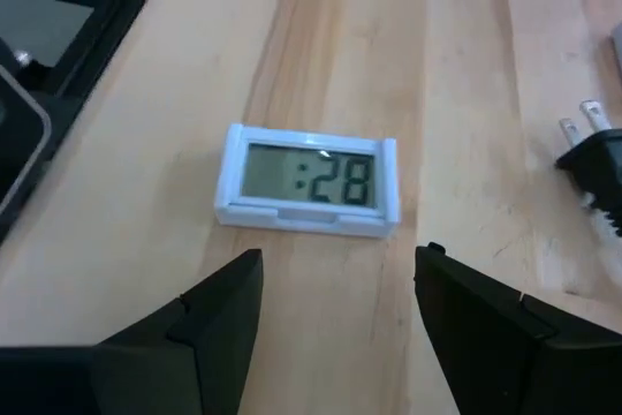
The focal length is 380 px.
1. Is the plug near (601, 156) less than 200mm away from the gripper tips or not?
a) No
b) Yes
b
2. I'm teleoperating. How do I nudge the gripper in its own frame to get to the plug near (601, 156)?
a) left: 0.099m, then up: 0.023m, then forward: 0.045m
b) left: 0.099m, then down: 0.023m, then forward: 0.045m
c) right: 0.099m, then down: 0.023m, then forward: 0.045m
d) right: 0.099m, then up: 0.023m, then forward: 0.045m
d
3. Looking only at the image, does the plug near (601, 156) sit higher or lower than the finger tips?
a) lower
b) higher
b
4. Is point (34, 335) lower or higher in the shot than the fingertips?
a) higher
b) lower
b
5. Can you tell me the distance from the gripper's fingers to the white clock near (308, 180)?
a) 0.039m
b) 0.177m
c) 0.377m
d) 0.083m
a
